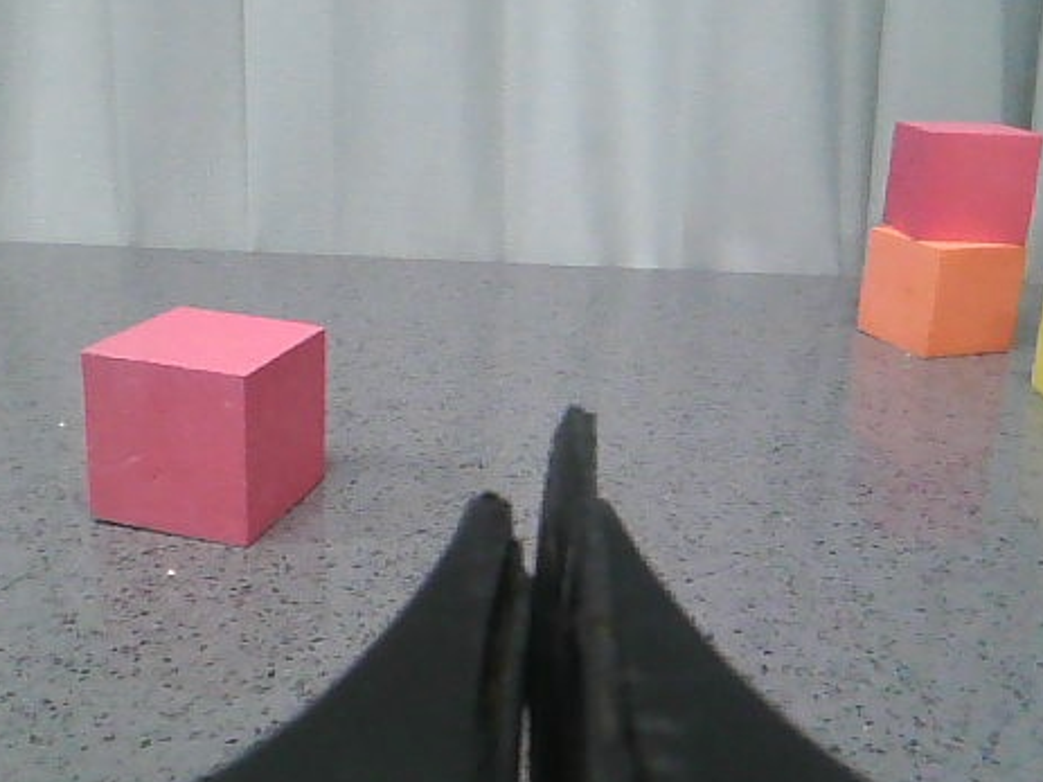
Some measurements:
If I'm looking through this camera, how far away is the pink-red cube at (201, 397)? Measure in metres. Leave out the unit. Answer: 0.358
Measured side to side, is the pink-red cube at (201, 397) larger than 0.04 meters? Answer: yes
